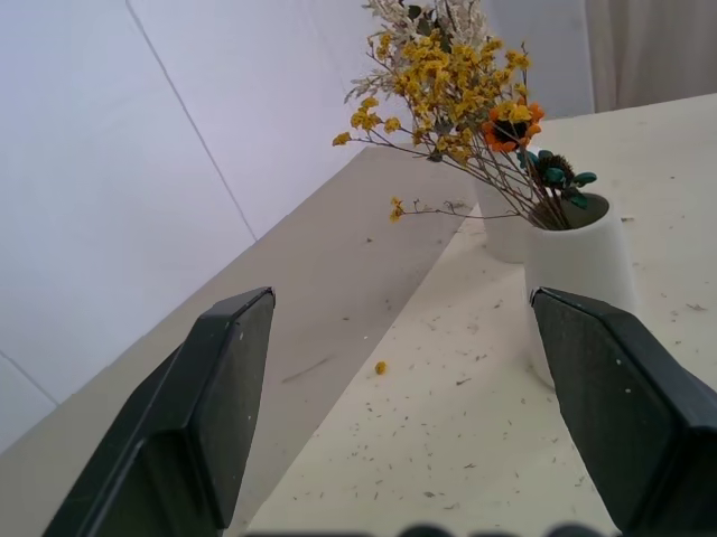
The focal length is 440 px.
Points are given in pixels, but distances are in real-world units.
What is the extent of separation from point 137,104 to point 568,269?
2.059ft

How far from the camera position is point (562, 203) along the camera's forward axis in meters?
0.288

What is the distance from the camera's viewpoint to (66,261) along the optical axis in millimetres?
568

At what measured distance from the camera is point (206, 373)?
6.8 cm

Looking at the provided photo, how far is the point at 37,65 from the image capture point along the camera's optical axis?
53.1cm

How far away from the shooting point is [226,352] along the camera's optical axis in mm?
73

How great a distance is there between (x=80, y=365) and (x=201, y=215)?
0.930 ft

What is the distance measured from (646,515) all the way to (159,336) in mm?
660

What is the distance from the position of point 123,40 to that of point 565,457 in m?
0.725

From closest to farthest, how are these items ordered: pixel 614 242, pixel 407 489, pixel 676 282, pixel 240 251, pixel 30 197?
pixel 614 242, pixel 407 489, pixel 676 282, pixel 30 197, pixel 240 251

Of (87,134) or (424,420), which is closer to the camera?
(424,420)

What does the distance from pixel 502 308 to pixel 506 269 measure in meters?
0.067

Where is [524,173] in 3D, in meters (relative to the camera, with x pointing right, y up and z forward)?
(0.105, 0.063, 0.279)

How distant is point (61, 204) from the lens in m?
0.561

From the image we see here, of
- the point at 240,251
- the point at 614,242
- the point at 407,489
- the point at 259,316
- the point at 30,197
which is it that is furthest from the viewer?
the point at 240,251

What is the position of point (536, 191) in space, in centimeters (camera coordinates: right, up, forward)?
(11.2, 5.2, 27.7)

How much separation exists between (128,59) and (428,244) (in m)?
0.499

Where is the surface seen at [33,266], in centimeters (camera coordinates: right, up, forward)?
(-40.6, 0.8, 54.0)

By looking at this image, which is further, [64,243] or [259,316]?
[64,243]

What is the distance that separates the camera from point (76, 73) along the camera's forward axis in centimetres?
56.5

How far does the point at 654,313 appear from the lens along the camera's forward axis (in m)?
0.358

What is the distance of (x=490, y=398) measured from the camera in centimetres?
35.0

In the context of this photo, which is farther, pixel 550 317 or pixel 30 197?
pixel 30 197
